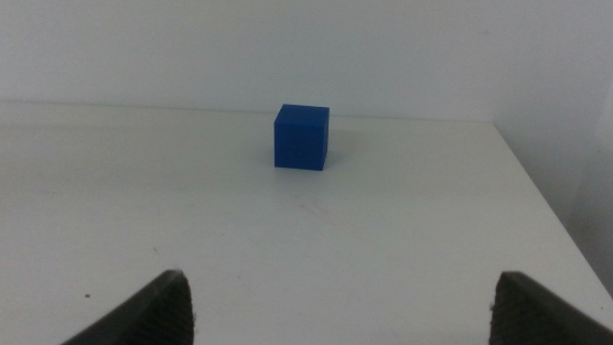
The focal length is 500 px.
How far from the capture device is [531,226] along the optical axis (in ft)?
1.425

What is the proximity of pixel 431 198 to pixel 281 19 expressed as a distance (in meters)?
0.279

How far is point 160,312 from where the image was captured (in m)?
0.097

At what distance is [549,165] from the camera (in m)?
0.665

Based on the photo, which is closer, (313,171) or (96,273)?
(96,273)

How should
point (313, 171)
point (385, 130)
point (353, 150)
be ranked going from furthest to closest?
1. point (385, 130)
2. point (353, 150)
3. point (313, 171)

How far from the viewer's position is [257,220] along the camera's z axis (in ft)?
1.414

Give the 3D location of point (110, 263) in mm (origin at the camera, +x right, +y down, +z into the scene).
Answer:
(-145, 68, 377)

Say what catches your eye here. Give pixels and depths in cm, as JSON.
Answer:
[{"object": "blue cube", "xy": [302, 137], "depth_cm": 48.9}]

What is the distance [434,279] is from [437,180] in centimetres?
15.5

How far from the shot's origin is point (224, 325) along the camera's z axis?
1.068 feet

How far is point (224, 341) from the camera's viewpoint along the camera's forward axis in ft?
1.032

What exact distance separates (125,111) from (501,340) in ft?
1.909

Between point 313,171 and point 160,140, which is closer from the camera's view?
point 313,171

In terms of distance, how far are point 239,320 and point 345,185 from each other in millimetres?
197

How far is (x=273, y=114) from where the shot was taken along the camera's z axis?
2.072ft

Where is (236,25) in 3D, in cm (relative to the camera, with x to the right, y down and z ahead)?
(-8.3, -17.4, 59.4)

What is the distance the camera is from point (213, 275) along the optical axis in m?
0.368
